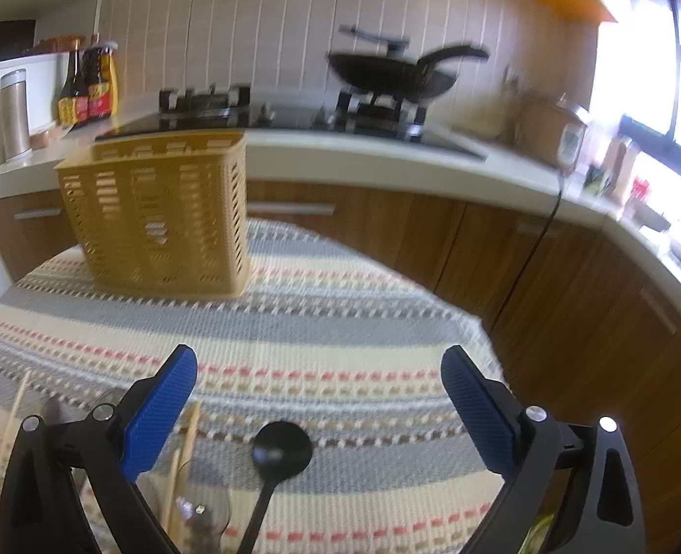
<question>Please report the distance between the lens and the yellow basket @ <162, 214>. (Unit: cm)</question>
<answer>21.0</answer>
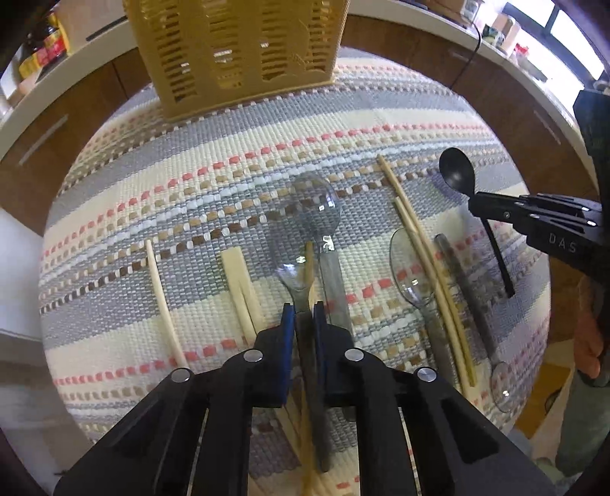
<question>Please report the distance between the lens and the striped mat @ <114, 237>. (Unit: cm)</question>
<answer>13.8</answer>
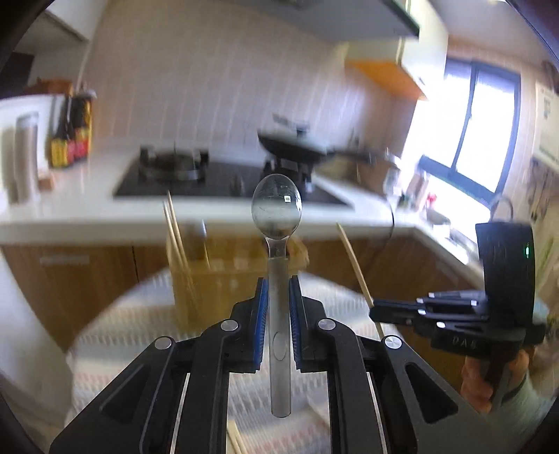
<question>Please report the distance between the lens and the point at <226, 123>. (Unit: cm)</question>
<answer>84.3</answer>
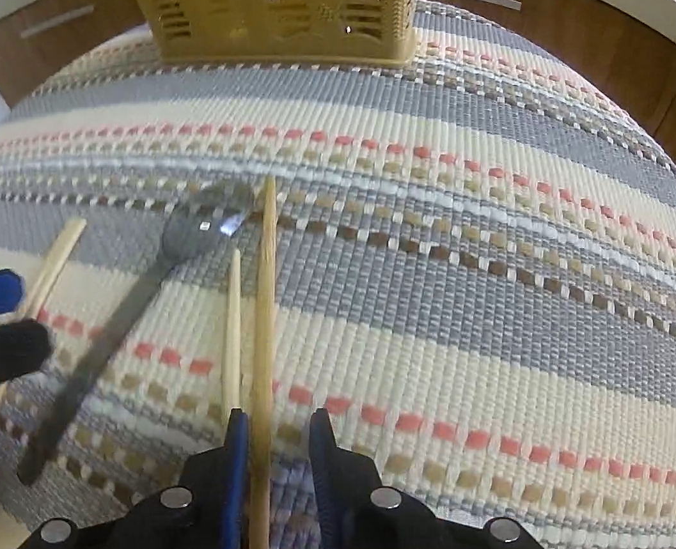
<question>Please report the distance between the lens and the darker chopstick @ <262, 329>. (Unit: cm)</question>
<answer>14.3</answer>
